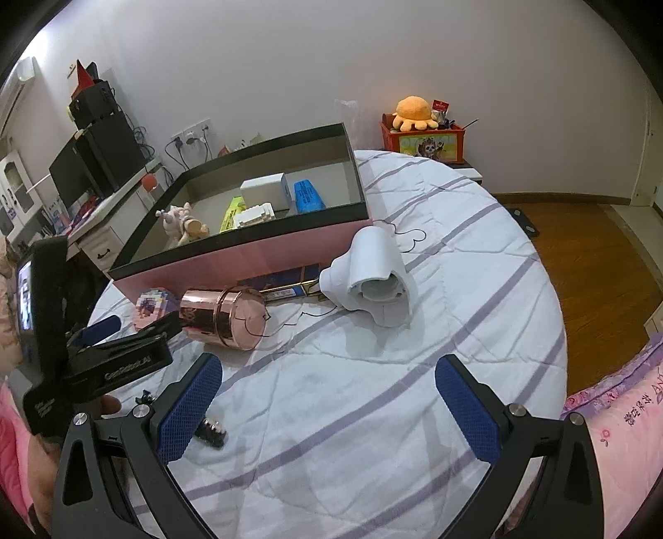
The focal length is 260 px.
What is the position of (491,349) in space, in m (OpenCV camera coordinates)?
(0.104, 0.041, 0.133)

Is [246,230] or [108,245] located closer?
[246,230]

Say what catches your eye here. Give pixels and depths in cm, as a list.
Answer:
- orange plush (414,110): 78.7 cm
- rose-gold canister (224,315): 15.6 cm

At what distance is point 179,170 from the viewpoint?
1113 millimetres

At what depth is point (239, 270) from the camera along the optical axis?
0.675 ft

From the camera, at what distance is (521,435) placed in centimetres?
4.9

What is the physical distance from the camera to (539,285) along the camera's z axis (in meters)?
0.150

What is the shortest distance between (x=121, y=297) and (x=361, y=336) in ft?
1.041

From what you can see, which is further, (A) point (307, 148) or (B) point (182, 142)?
(B) point (182, 142)

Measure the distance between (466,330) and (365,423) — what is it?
87mm

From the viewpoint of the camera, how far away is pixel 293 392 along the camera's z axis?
14.9cm

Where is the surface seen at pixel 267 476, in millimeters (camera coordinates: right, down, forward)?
(-34, 110, 114)

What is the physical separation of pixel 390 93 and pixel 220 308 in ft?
3.837

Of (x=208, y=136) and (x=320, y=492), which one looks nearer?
(x=320, y=492)

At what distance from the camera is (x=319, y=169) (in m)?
0.341

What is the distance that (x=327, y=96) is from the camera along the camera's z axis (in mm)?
897

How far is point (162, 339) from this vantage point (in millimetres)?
134

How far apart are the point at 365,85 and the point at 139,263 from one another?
3.663ft
